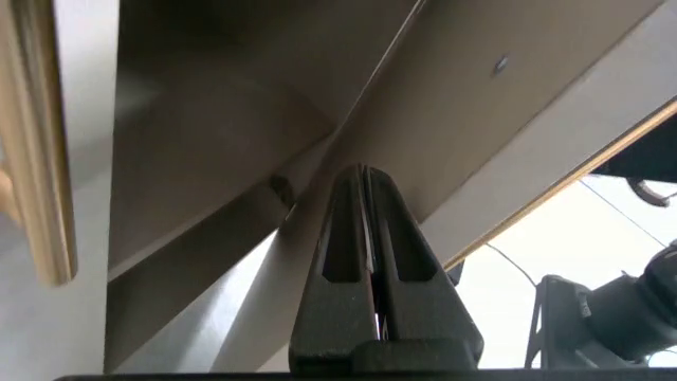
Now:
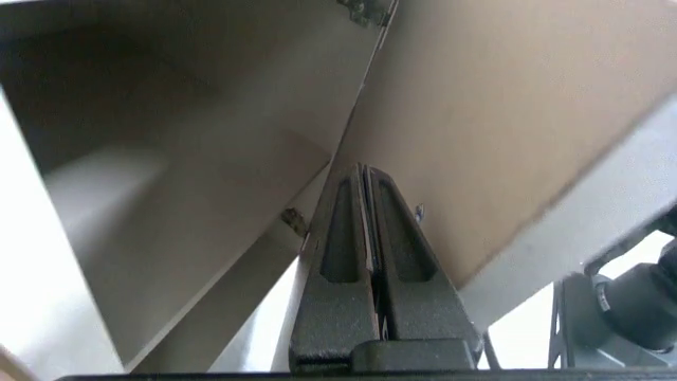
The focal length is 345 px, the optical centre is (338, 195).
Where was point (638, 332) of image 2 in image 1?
[617, 339]
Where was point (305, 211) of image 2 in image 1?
[296, 183]
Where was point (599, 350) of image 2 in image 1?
[577, 352]
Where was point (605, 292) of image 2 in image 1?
[587, 300]
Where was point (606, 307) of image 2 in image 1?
[587, 313]
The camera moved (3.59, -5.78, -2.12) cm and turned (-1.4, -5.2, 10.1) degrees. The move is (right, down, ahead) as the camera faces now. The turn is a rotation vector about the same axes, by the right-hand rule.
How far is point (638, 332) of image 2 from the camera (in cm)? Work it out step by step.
In image 1: (617, 339)
Lens distortion: small
Corrected for the turn = (617, 339) rotated by (1.4, 5.2, -10.1) degrees = (693, 283)
Parallax in x = 693 − 638 = 55 px
Pixels from centre = 693 − 338 = 355 px
Depth = (focal length × move right − pixels from centre × move ahead) ÷ parallax = (345 × 3.59 − 355 × (-2.12)) ÷ 55 = (1238.55 − (-752.6)) ÷ 55 = 1991.15 ÷ 55 = 36.2 cm
